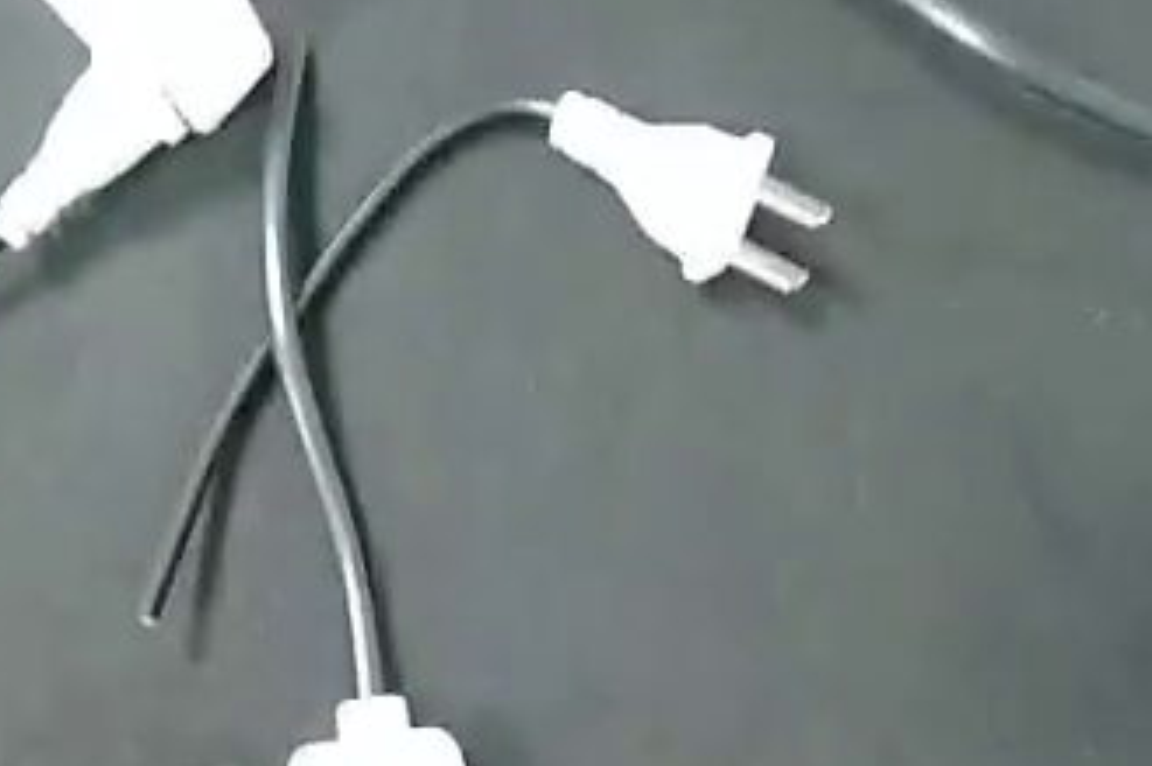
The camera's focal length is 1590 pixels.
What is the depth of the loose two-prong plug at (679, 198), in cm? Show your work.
Actual size ~ 2.2 cm
Endpoints: (668, 252), (696, 122)
Apparent size = sqrt((696 - 668)**2 + (252 - 122)**2) = 133 px
Depth = focal length * actual size / apparent size = 1590 * 2.2 / 133 = 26.3 cm
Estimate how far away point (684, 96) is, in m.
0.290
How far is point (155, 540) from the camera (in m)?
0.290
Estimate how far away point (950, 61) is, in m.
0.285
